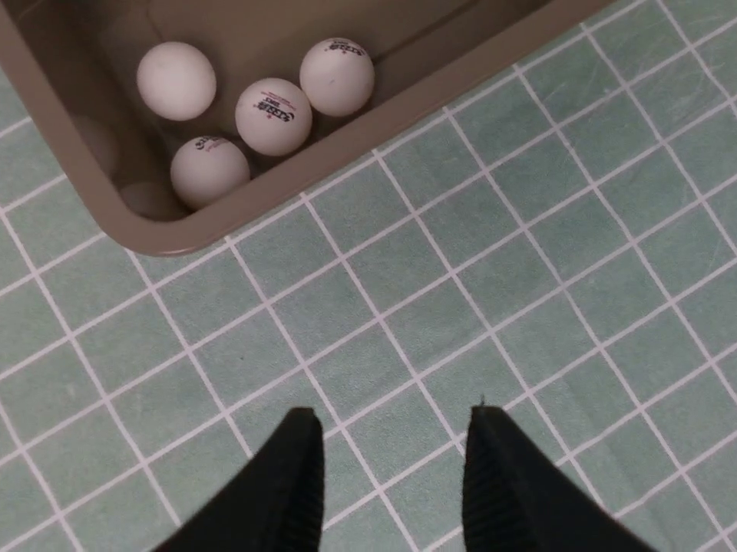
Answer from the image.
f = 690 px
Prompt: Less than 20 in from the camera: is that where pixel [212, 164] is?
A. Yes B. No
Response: A

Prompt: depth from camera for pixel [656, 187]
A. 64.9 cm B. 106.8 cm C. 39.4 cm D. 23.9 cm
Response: C

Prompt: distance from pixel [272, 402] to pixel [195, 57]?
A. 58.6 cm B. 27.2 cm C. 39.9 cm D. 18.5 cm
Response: D

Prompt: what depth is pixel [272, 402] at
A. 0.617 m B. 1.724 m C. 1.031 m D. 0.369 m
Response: D

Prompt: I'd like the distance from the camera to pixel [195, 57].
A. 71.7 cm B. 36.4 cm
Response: B

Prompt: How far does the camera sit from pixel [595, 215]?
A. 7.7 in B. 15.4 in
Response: B

